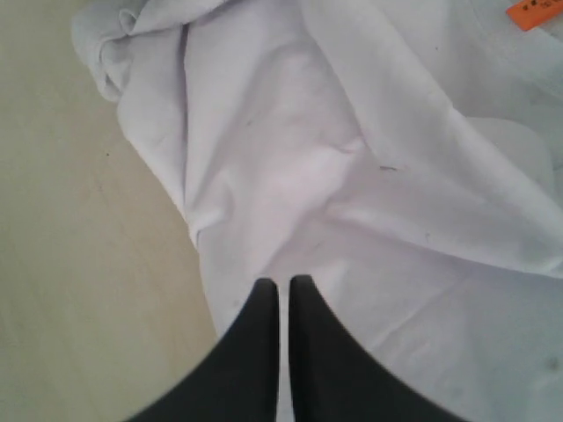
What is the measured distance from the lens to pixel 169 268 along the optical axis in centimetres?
26.7

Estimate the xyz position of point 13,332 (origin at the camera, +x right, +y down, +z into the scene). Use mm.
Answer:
(-184, 97, 303)

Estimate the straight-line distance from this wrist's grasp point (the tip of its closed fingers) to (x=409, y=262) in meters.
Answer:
0.111

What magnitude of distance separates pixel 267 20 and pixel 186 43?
5.5cm

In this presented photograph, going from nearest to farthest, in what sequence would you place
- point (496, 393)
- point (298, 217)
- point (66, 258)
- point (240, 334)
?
1. point (240, 334)
2. point (496, 393)
3. point (298, 217)
4. point (66, 258)

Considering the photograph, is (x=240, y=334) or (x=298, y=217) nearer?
(x=240, y=334)

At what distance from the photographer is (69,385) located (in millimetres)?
273

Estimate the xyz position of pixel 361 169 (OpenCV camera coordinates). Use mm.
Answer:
(44, -13, 234)

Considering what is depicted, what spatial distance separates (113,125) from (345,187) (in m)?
0.184

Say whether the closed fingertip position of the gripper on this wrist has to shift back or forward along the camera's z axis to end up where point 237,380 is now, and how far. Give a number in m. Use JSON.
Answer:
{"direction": "back", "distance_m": 0.051}

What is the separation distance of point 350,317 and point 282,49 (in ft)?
0.532

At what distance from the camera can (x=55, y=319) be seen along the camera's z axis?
28.9 centimetres

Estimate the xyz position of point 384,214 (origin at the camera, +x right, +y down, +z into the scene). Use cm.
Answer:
(5.4, 1.1, 22.2)

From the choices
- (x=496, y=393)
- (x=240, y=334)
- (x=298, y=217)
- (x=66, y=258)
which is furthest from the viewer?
(x=66, y=258)

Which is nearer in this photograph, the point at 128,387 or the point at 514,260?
the point at 514,260

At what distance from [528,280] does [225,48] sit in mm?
212

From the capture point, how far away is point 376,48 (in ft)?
0.808

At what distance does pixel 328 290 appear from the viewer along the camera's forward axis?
0.731 feet

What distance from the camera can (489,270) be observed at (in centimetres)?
19.7

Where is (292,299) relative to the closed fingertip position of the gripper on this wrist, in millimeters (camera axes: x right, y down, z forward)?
(3, -7, -19)

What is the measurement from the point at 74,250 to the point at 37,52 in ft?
0.630

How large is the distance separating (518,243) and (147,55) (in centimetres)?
23.2

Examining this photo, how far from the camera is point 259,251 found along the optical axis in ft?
0.804

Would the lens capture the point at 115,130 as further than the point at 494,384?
Yes

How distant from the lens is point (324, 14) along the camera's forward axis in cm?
26.2

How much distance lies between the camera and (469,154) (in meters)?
0.214

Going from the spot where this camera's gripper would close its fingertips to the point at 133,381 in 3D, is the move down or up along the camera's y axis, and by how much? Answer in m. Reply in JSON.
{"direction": "down", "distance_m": 0.079}
